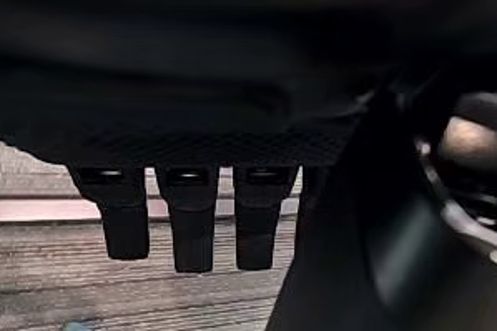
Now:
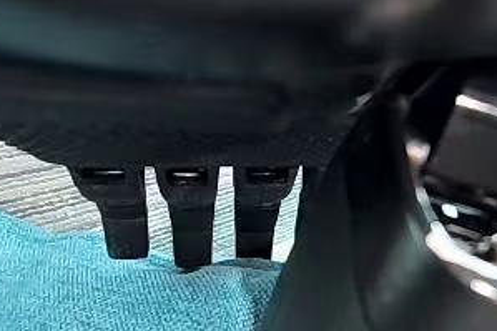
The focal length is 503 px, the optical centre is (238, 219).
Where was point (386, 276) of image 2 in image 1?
on the gripper
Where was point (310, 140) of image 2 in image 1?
on the gripper
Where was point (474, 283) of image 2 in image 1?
moved
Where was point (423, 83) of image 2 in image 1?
on the gripper
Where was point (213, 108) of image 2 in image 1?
on the gripper
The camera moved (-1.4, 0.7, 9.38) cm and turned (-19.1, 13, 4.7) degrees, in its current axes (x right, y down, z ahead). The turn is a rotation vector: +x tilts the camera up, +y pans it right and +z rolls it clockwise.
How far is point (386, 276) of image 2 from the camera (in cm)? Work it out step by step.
Same point in image 1: it moves with the camera, so can't triangulate
Depth ≈ 5.7 cm
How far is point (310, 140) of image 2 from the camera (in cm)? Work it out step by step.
Same point in image 1: it moves with the camera, so can't triangulate
Depth ≈ 8.2 cm
